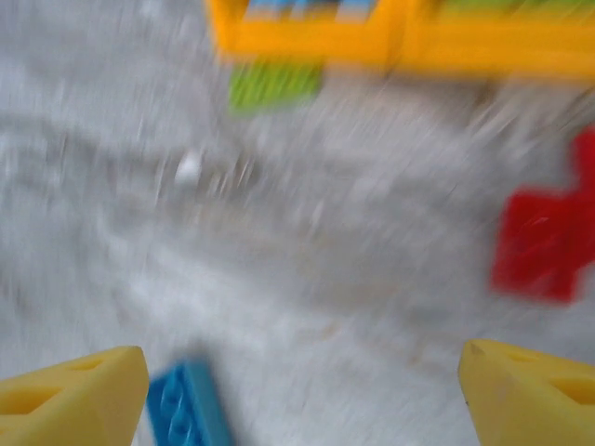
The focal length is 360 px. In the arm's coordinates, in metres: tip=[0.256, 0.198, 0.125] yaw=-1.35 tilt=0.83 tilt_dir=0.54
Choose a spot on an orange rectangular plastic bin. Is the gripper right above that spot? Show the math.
Orange rectangular plastic bin: pixel (412, 36)
Going straight down, the gripper lands at: (371, 353)
Gap right in the picture ~ 0.042 m
Gap up in the picture ~ 0.156 m
Picture right, in the arm's axes = (cos(yaw), sin(yaw)) = (cos(-1.35), sin(-1.35)) = (0.219, -0.976)
Picture up, in the arm's axes = (-sin(yaw), cos(yaw)) = (0.976, 0.219)
Move = gap right * picture right + gap up * picture up = 0.042 * (0.219, -0.976) + 0.156 * (0.976, 0.219) = (0.161, -0.007) m
Target = tip + move = (0.256, 0.198) + (0.161, -0.007) = (0.417, 0.191) m
Distance to move = sqrt(0.161**2 + (-0.007)**2) = 0.161 m
Lined up (within 0.02 m)? 0.161 >= 0.02, so no
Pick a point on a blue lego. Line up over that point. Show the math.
Blue lego: pixel (187, 415)
Going straight down, the gripper lands at: (371, 353)
Gap right in the picture ~ -0.097 m
Gap up in the picture ~ -0.030 m
Picture right, in the arm's axes = (cos(yaw), sin(yaw)) = (cos(-1.35), sin(-1.35)) = (0.219, -0.976)
Picture up, in the arm's axes = (-sin(yaw), cos(yaw)) = (0.976, 0.219)
Move = gap right * picture right + gap up * picture up = -0.097 * (0.219, -0.976) + (-0.030) * (0.976, 0.219) = (-0.051, 0.088) m
Target = tip + move = (0.256, 0.198) + (-0.051, 0.088) = (0.205, 0.286) m
Distance to move = sqrt((-0.051)**2 + 0.088**2) = 0.102 m
Lined up before the move (within 0.02 m)? 0.102 >= 0.02, so no
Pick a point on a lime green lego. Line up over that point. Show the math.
Lime green lego: pixel (258, 85)
Going straight down, the gripper lands at: (371, 353)
Gap right in the picture ~ -0.061 m
Gap up in the picture ~ 0.179 m
Picture right, in the arm's axes = (cos(yaw), sin(yaw)) = (cos(-1.35), sin(-1.35)) = (0.219, -0.976)
Picture up, in the arm's axes = (-sin(yaw), cos(yaw)) = (0.976, 0.219)
Move = gap right * picture right + gap up * picture up = -0.061 * (0.219, -0.976) + 0.179 * (0.976, 0.219) = (0.161, 0.099) m
Target = tip + move = (0.256, 0.198) + (0.161, 0.099) = (0.417, 0.297) m
Distance to move = sqrt(0.161**2 + 0.099**2) = 0.189 m
Lined up before the move (within 0.02 m)? 0.189 >= 0.02, so no
